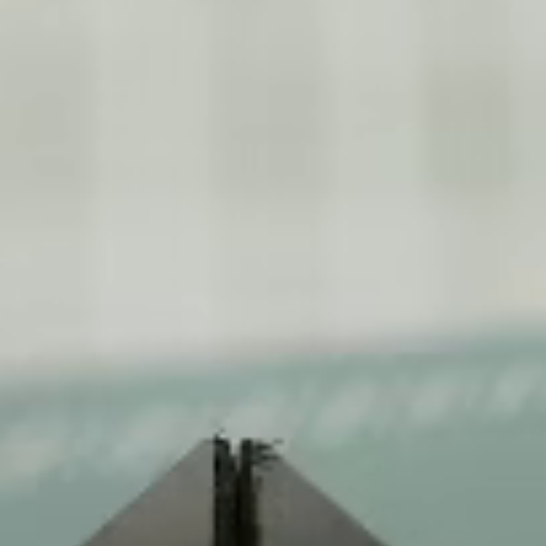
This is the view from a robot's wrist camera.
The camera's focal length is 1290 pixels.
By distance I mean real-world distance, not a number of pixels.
- point (34,56) → point (173,307) length: 7.8cm
- point (313,120) range from camera: 38.5cm
- range to point (173,307): 35.8cm
